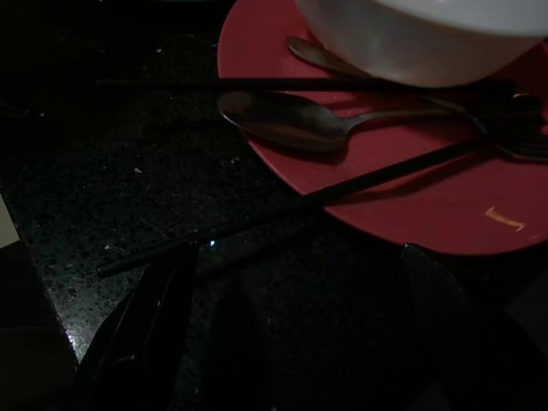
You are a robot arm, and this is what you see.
Relative to the camera, the metal spoon at <300, 122> sits at a depth of 16 cm.
Relative to the camera, the spot at pixel <401, 14> sits at a depth of 14 cm.
Relative to the camera, the spot at pixel <306, 303> sits at a depth of 14 cm.
Relative to the camera, the spot at pixel <288, 360> sits at a depth of 13 cm.
Relative to the camera, the spot at pixel <321, 91> sits at a depth of 17 cm.
Relative to the camera, the spot at pixel <417, 266> sits at a depth of 10 cm.
The spot at pixel <443, 98> lies at roughly 19 cm from the camera.
